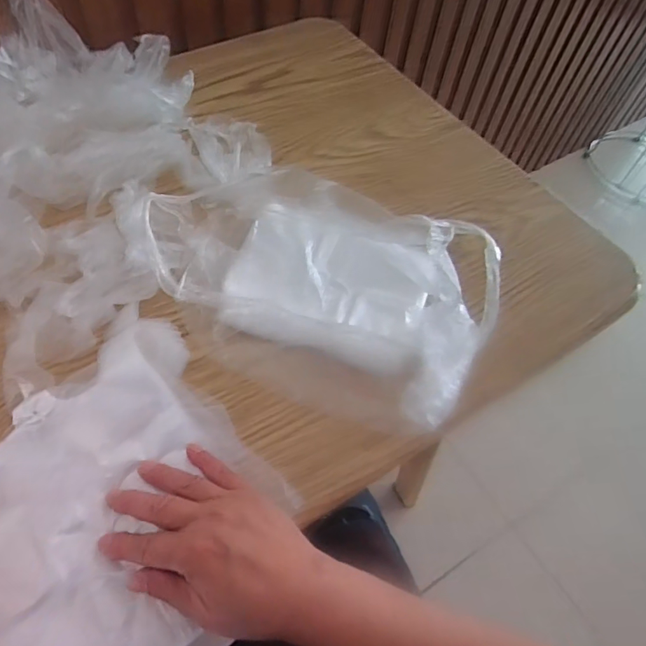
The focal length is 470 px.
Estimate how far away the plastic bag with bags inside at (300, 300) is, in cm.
37.9
